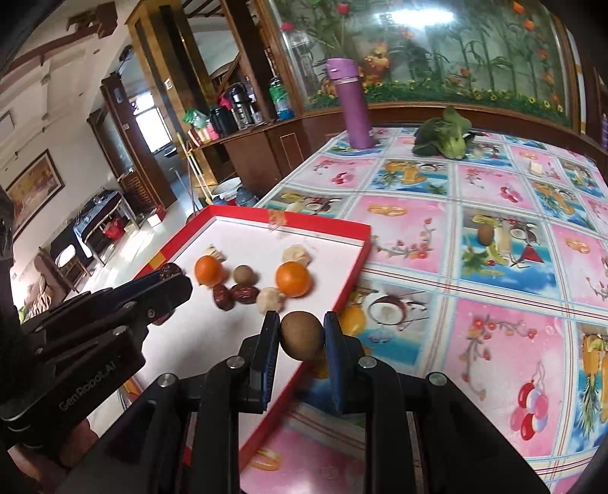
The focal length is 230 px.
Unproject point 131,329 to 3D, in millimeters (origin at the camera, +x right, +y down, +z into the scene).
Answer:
(-73, 31, 77)

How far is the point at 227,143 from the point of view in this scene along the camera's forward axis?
1512mm

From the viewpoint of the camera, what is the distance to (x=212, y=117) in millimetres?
1379

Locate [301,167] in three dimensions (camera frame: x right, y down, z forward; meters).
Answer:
(0.000, -0.181, 0.450)

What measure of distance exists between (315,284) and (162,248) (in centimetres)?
23.0

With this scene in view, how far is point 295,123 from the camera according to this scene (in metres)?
1.32

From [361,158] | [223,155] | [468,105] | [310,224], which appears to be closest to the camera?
[310,224]

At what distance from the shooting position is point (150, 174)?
283.5 centimetres

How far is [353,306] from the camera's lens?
0.655ft

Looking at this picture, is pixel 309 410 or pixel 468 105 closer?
pixel 309 410

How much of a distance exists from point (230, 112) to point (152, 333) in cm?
172.3

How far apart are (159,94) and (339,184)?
2224mm

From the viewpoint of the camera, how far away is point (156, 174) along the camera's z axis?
9.580 feet

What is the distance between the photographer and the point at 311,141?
140.9cm

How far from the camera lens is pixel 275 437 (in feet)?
0.42

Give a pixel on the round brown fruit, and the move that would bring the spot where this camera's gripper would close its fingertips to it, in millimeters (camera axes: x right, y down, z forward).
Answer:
(301, 334), offset (-1, 1, -21)

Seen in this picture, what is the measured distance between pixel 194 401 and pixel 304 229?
0.24 m

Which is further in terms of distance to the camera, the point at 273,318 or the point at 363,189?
the point at 363,189
